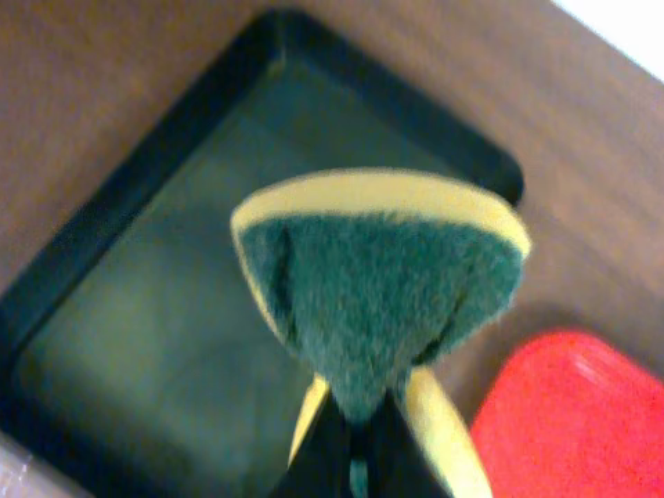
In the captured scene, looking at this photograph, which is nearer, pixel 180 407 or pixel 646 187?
pixel 180 407

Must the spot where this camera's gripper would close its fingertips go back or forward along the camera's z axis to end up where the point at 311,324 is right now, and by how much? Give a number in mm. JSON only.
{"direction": "back", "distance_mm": 17}

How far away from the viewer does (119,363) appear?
26.1cm

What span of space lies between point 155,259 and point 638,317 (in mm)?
314

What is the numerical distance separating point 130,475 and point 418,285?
0.799 ft

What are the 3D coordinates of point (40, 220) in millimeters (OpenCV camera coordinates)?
(-172, -17, 277)

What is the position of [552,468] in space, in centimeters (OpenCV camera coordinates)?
(13.5, 13.4, 26.4)

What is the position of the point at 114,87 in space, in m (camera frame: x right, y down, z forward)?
(-0.139, -0.104, 0.297)

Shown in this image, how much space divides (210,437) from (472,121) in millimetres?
262

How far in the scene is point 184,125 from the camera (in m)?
0.27

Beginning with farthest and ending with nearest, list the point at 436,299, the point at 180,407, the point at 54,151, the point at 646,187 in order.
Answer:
the point at 646,187 → the point at 54,151 → the point at 180,407 → the point at 436,299

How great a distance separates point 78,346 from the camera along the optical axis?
0.26 metres

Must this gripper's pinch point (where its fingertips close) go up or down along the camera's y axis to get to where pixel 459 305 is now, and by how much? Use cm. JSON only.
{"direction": "up", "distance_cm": 2.4}

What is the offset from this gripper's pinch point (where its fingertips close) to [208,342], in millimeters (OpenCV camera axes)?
(-77, 20, 171)

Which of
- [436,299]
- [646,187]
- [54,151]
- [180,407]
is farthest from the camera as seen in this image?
[646,187]

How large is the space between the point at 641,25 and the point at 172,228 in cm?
35.4

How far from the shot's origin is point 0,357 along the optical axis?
243 mm

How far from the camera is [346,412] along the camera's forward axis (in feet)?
0.26

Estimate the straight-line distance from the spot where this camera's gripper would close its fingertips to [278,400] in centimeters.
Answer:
17.9

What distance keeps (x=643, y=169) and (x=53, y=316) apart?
39.9 cm

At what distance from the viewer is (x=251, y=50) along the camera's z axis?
279mm

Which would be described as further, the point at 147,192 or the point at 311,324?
the point at 147,192

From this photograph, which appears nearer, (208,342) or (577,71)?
(208,342)

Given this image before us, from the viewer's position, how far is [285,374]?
265 millimetres

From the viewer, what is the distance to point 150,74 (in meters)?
0.30

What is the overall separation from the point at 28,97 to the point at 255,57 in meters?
0.14

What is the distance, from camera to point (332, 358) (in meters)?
0.08
